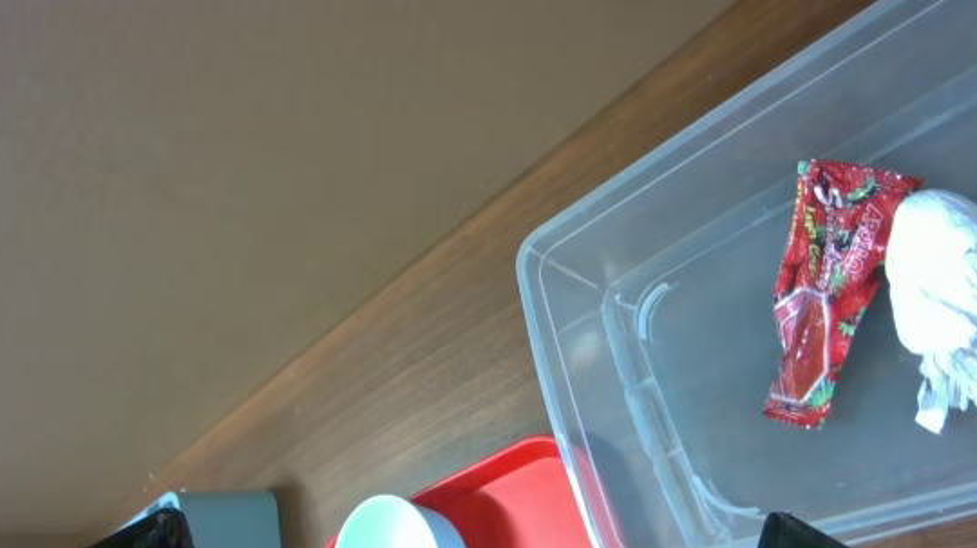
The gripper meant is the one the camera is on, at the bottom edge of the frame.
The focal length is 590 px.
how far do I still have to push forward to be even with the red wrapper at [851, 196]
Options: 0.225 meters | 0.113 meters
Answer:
0.225 meters
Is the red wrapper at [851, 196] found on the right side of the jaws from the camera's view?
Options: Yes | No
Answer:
Yes
